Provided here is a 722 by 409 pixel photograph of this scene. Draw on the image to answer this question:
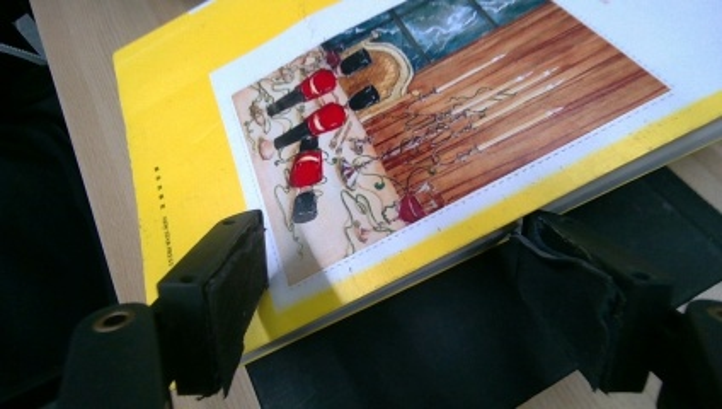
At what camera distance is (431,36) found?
124 millimetres

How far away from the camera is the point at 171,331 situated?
0.063 meters

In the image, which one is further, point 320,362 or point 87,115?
point 87,115

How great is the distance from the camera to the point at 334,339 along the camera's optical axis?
141 millimetres

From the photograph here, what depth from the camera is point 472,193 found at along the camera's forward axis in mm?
100

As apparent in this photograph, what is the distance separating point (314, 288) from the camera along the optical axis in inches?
3.92

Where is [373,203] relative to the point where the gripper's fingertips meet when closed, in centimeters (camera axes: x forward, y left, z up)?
(-0.7, 0.5, 0.7)

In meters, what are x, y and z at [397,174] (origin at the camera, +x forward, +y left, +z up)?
(0.107, -0.011, 0.009)

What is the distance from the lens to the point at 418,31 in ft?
0.413

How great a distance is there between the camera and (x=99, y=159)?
0.216 m

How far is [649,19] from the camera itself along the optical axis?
0.346 ft

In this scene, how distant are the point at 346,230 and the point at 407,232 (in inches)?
0.67

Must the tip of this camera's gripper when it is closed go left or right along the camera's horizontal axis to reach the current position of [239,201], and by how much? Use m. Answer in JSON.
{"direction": "left", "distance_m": 0.045}

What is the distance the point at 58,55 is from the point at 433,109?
0.928ft

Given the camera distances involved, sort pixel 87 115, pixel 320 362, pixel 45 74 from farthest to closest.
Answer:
pixel 45 74
pixel 87 115
pixel 320 362

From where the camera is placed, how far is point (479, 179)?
0.101 meters

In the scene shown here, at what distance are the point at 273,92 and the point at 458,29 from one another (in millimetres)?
67

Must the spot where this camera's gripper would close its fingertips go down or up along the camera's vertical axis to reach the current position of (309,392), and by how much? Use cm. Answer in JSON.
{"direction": "down", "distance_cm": 6.5}

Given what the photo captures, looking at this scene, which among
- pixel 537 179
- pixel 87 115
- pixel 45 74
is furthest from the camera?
pixel 45 74

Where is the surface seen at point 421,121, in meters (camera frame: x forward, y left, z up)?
(0.112, -0.019, 0.025)

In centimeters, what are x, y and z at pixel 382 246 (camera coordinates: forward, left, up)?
(9.9, -0.6, -1.1)

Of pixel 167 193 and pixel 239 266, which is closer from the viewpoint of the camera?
pixel 239 266

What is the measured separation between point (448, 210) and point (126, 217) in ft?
0.588

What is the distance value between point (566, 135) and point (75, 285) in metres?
0.273

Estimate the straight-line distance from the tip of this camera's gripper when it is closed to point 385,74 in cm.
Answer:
5.1

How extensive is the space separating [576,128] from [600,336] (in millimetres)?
58
